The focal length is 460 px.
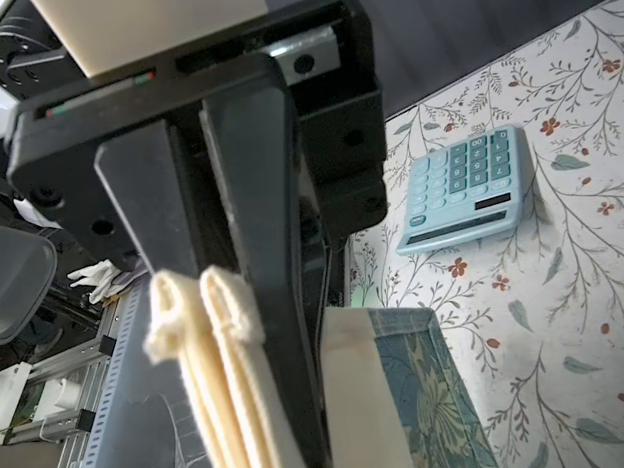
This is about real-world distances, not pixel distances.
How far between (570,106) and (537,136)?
0.131 feet

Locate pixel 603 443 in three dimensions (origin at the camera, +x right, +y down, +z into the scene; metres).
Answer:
(0.205, 0.138, 0.321)

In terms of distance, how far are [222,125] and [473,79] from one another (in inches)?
21.32

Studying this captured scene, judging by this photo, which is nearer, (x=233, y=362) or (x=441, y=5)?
(x=233, y=362)

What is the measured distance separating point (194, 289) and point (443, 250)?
1.430 ft

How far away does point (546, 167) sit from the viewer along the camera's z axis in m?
0.45

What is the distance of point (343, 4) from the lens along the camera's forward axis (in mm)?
129

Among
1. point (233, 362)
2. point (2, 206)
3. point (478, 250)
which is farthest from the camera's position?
point (478, 250)

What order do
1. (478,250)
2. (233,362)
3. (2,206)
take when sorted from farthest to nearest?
(478,250) > (2,206) > (233,362)

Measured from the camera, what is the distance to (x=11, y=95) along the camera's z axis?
0.728 ft

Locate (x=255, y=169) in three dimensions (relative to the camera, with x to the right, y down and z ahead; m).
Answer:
(-0.013, -0.013, 0.103)

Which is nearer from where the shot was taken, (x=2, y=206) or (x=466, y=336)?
(x=2, y=206)

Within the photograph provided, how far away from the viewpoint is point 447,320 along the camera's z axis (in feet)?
1.46

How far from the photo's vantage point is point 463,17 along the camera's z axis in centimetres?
57.1

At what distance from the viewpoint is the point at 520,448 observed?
352mm

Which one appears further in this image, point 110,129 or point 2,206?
point 2,206

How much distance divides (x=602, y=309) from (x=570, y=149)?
0.16m

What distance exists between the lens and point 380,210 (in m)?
0.16

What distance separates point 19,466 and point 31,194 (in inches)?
35.30

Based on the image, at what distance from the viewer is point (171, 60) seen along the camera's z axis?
12.7 cm

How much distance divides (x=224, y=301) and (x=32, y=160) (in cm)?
6.7

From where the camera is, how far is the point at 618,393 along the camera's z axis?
33.0 centimetres

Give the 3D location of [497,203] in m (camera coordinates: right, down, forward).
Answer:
(0.176, -0.026, 0.441)
